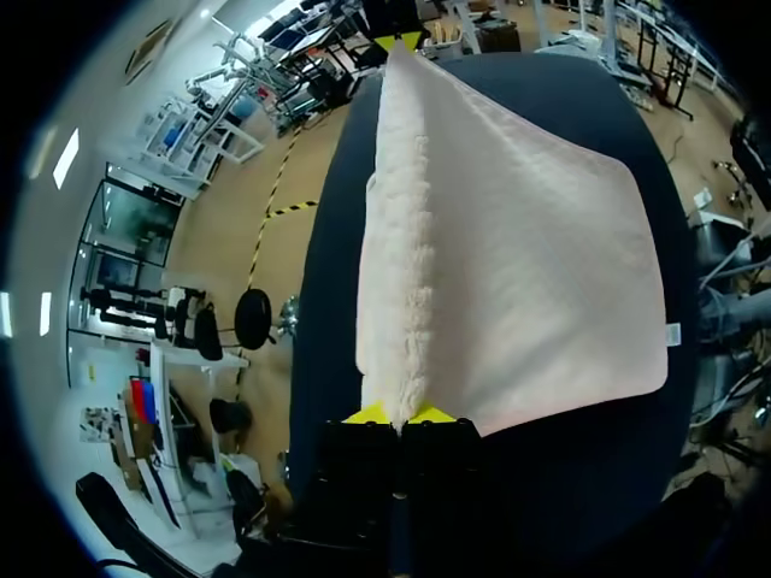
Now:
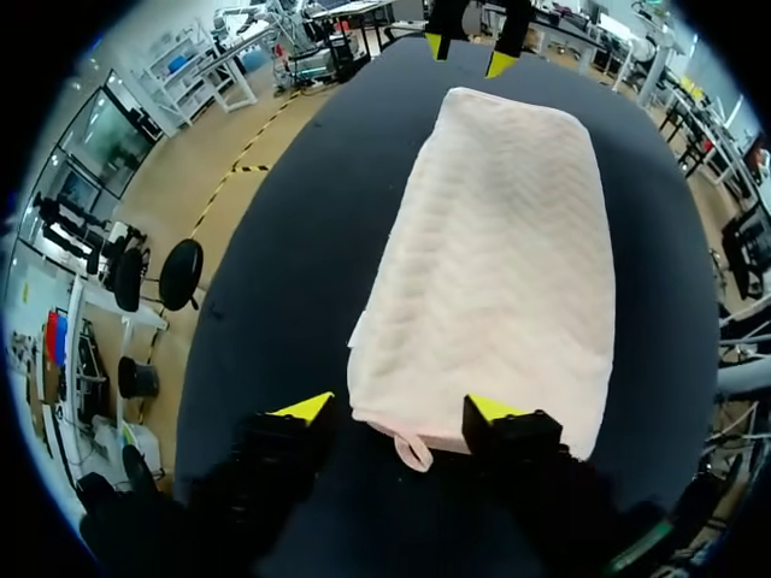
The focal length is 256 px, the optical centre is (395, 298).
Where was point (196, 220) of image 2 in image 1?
[250, 268]
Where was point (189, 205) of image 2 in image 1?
[237, 256]
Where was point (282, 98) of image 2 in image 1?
[286, 137]
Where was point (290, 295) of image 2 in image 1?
[346, 327]
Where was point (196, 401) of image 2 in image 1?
[302, 400]
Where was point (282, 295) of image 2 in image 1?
[341, 328]
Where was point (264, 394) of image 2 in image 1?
[343, 383]
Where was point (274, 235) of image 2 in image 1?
[326, 293]
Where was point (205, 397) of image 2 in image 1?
[308, 396]
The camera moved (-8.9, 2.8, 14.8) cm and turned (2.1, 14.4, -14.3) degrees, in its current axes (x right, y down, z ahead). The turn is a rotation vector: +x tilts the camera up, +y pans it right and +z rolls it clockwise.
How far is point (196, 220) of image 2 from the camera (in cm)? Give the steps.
In image 1: (250, 268)
Lens distortion: too large to triangulate
Depth by eye ≈ 126.3 cm
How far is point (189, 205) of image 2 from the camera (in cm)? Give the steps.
In image 1: (237, 256)
Lens distortion: too large to triangulate
Depth by eye ≈ 133.3 cm
